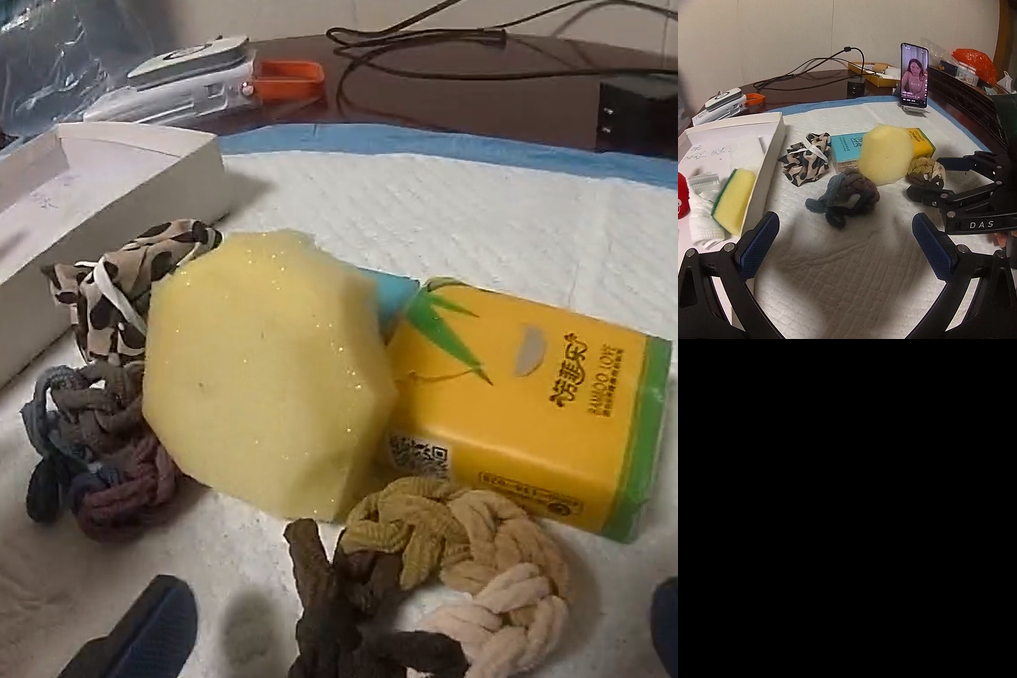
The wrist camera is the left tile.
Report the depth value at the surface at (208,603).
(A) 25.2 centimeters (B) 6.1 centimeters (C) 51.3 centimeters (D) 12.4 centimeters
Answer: (D)
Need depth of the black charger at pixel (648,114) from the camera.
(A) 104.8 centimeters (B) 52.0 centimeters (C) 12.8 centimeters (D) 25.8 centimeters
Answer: (D)
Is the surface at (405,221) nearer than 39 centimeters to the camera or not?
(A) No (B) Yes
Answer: (B)
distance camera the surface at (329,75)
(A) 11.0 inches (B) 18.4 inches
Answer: (B)
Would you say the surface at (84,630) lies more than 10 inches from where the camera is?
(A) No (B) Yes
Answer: (A)
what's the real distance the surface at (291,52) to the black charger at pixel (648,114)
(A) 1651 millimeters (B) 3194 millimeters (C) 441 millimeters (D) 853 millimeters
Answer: (C)
